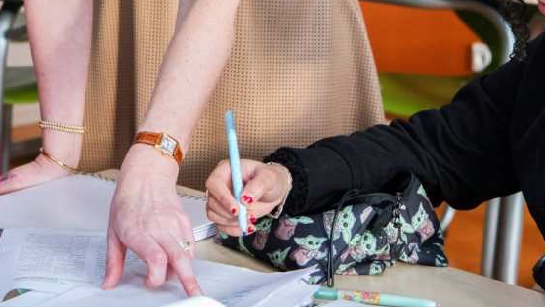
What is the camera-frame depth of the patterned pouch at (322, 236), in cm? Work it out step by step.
Edges: (220, 243), (436, 215)
True size across the view ≈ 23.9 cm
Size in the image = √((436 - 220)² + (243 - 215)²) = 218 px
Focal length ≈ 1430 px
Distance = focal length · true size / size in the image = 1430 · 23.9 / 218 = 156.8 cm
